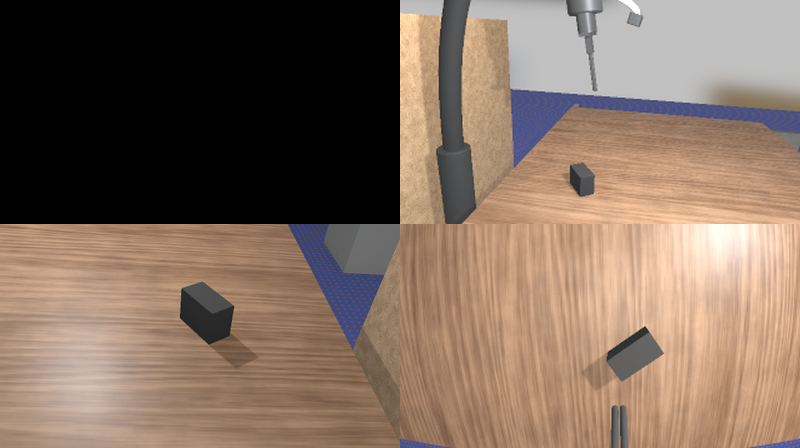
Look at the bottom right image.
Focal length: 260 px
Input: Work out how far the gripper fingertips are from the block.
Output: 18.7 cm.
